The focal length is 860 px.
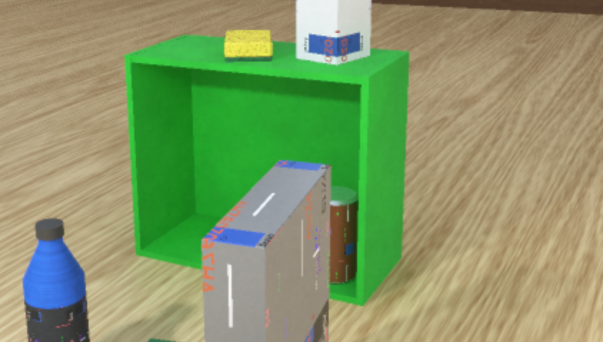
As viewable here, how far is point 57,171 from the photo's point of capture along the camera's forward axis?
166.1cm

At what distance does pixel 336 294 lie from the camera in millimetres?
1181

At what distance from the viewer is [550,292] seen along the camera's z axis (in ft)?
4.001

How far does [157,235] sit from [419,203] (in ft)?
1.517

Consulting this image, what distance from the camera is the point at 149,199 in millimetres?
1300

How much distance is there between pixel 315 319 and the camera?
0.897m

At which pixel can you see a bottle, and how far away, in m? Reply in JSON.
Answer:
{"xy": [57, 321], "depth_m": 0.898}

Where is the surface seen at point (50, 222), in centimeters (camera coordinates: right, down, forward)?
(-26.6, 5.5, 89.8)

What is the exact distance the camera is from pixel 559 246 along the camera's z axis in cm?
136.1

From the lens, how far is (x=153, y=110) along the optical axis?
50.23 inches

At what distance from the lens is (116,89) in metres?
2.284

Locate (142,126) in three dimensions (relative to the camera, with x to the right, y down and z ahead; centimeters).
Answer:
(-23.4, -6.5, 125.3)
